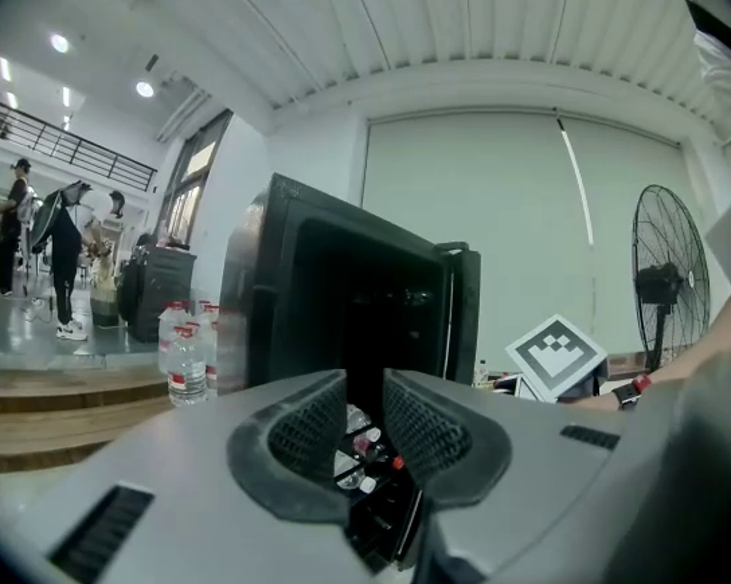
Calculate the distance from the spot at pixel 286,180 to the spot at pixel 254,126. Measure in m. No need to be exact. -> 2.8 m
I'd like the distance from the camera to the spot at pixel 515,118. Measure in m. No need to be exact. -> 1.2 m
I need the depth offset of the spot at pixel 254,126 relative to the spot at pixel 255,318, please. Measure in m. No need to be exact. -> 1.7 m
